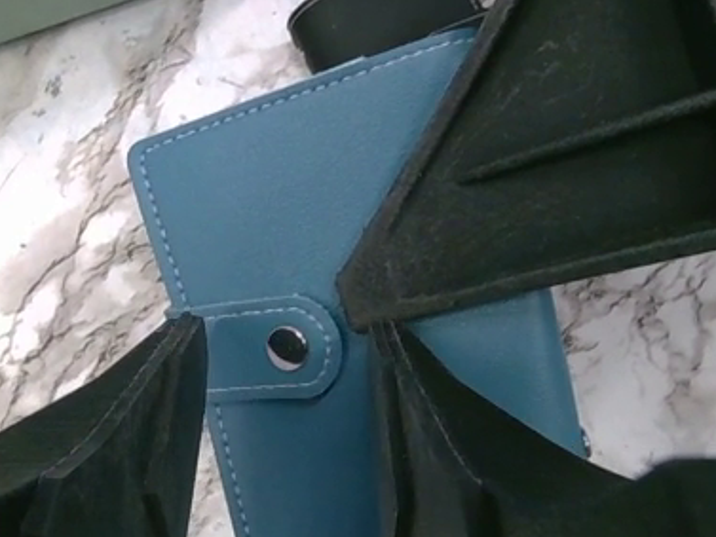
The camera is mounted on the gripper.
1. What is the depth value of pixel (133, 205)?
~32 cm
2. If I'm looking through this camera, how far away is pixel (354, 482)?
~16 cm
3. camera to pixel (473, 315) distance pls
~15 cm
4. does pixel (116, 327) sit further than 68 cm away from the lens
no
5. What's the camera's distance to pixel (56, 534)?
~6 cm
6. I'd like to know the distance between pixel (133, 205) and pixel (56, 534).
~27 cm
